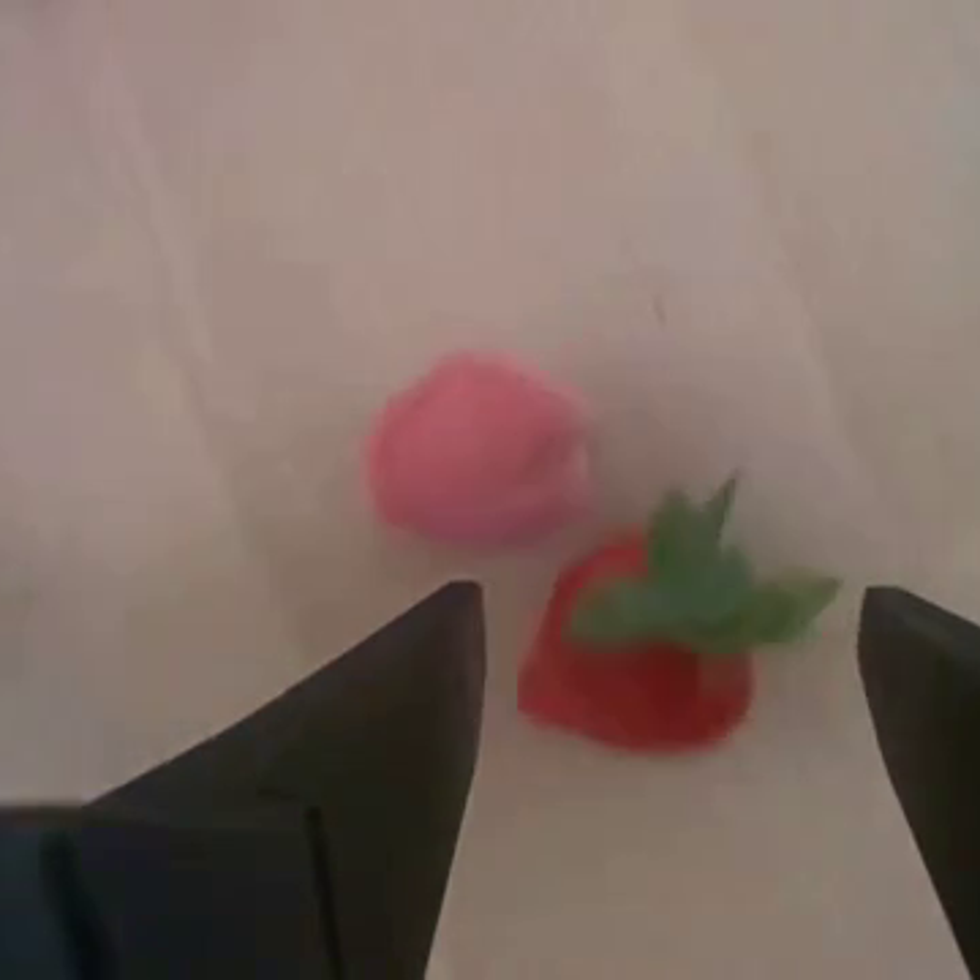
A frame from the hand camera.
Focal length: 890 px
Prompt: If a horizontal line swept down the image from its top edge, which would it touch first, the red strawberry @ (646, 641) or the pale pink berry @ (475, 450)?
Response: the pale pink berry

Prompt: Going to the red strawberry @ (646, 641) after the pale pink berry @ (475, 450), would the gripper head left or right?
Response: right

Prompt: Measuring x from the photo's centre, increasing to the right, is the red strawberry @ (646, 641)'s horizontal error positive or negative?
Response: positive

